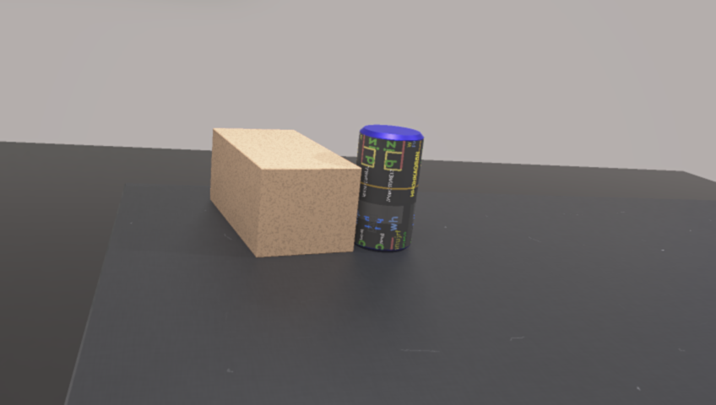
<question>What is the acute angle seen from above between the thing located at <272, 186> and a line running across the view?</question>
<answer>about 65 degrees</answer>
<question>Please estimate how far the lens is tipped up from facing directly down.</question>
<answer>about 75 degrees</answer>
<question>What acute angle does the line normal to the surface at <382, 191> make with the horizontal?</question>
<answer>about 0 degrees</answer>
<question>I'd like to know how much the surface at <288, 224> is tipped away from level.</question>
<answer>about 90 degrees</answer>
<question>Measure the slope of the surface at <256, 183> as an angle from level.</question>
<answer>about 90 degrees</answer>
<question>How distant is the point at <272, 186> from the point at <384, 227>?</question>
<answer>about 125 millimetres</answer>
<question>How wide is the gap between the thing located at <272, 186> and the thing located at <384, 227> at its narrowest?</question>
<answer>about 7 millimetres</answer>
